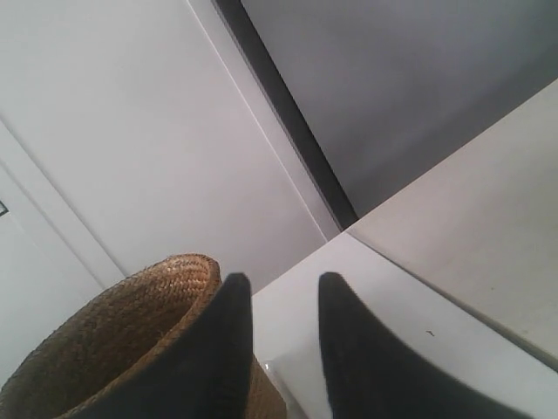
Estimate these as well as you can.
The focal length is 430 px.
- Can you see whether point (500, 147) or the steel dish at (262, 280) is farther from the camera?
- no steel dish in view
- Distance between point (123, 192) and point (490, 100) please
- roughly 1040 millimeters
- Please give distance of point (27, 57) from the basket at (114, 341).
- roughly 798 millimeters
